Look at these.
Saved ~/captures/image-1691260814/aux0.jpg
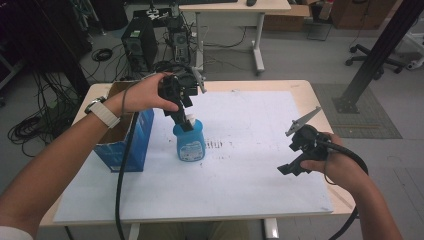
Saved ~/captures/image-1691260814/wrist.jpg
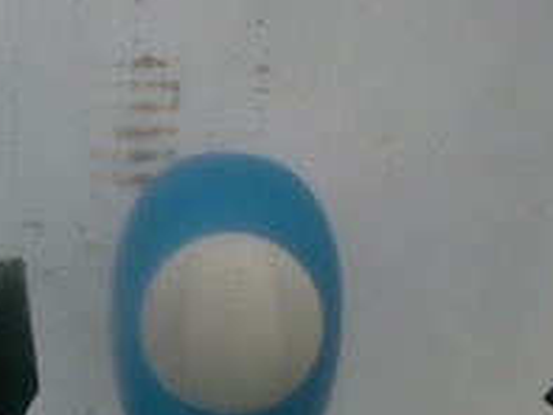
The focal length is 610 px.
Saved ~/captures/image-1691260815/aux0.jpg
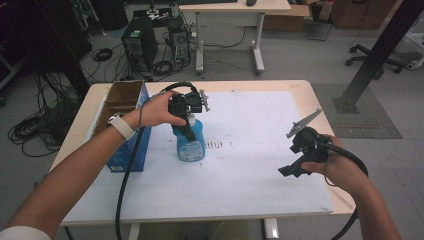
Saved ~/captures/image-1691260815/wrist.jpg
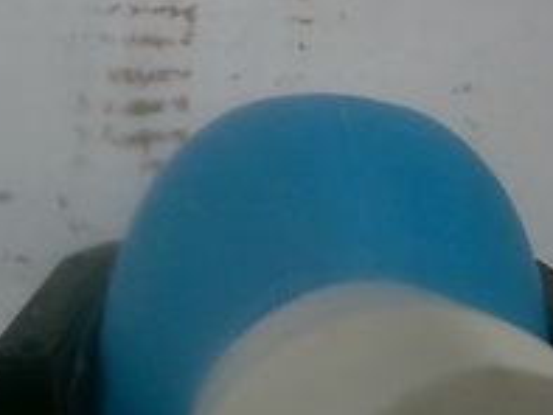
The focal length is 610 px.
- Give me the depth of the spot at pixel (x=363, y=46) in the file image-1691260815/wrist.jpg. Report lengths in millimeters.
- 229mm
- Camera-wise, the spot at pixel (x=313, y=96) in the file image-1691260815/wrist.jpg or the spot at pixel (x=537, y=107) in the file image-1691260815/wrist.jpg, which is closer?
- the spot at pixel (x=313, y=96) in the file image-1691260815/wrist.jpg
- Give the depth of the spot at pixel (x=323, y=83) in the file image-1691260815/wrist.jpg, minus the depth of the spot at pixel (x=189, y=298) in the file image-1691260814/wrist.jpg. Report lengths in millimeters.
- 127mm
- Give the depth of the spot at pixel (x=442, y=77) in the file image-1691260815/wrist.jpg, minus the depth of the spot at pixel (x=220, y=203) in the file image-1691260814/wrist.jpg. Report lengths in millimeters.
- 108mm
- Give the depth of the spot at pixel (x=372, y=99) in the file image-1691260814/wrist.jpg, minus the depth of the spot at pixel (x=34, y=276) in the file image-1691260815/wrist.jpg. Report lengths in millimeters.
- 88mm
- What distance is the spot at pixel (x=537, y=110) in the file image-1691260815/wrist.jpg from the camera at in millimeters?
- 238mm
